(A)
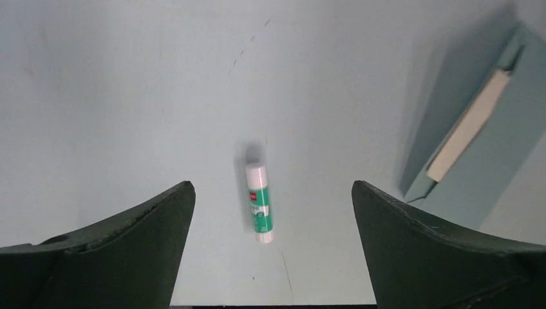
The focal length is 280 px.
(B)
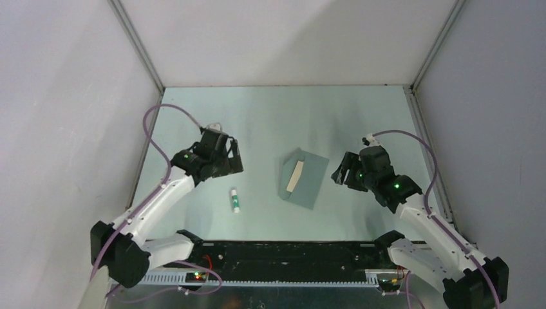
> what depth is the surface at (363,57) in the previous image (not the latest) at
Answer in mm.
274
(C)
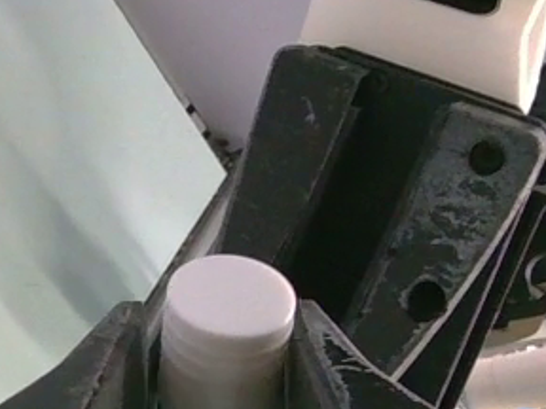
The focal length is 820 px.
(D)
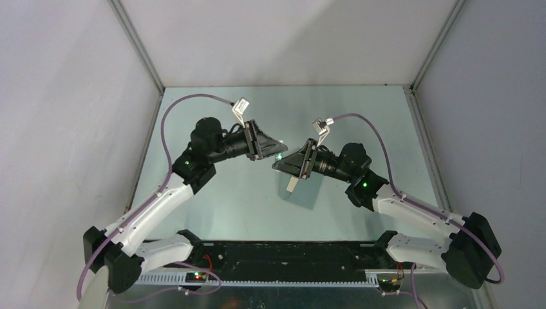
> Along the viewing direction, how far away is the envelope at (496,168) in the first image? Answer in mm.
328
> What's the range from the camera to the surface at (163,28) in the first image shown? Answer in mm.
242
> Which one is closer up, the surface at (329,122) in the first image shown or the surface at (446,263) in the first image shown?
surface at (446,263) in the first image shown
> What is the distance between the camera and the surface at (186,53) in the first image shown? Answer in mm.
250
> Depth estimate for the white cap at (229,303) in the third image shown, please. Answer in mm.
123
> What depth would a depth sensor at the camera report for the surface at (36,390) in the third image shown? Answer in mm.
98
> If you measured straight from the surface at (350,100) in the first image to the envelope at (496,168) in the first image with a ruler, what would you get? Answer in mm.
205
